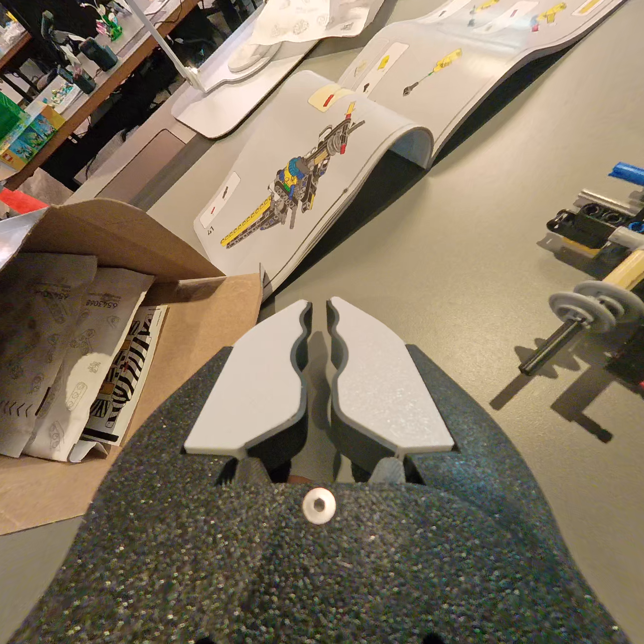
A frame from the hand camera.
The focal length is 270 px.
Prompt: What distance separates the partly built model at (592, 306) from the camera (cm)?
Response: Roughly 8 centimeters from the viewpoint.

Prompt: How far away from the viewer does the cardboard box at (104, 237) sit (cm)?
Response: It's roughly 18 centimeters from the lens.

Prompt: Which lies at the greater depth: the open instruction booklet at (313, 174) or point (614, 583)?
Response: Farther: the open instruction booklet at (313, 174)

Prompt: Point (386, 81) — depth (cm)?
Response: Approximately 20 centimeters.

